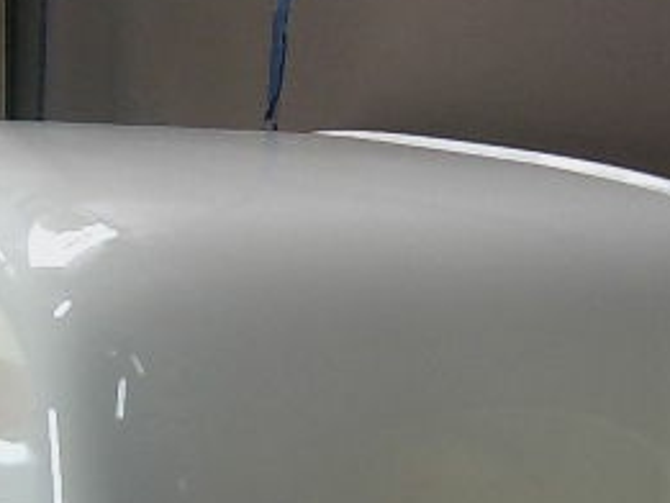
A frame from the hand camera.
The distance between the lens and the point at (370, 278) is 17.7 cm.
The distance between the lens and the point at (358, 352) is 16.8 cm.
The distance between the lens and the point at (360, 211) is 19.2 cm.
